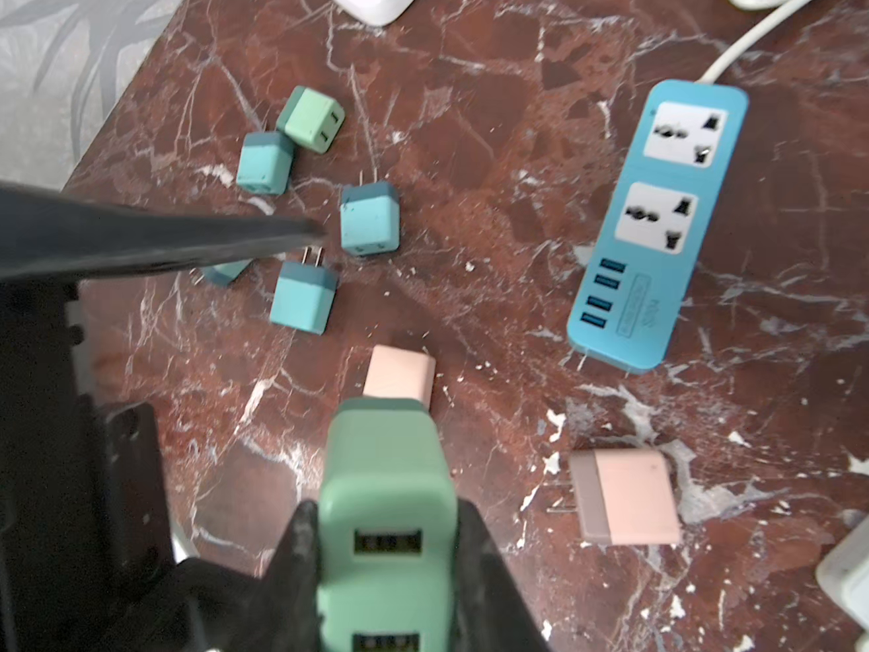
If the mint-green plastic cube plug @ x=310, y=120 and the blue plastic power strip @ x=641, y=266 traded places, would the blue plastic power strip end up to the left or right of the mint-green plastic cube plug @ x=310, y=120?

Left

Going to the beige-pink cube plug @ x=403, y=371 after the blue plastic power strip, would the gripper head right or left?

Left

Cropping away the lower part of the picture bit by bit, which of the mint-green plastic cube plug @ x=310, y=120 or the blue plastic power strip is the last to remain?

The mint-green plastic cube plug

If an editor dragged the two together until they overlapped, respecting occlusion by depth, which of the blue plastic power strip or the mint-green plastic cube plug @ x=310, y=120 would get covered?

The mint-green plastic cube plug

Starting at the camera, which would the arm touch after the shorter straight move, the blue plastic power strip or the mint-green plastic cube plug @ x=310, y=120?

The blue plastic power strip

